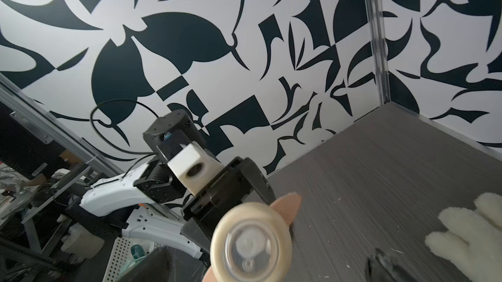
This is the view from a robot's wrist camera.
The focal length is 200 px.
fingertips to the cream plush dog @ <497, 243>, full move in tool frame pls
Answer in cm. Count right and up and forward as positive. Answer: (34.9, -18.1, 15.6)
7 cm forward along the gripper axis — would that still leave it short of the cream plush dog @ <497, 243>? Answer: Yes.
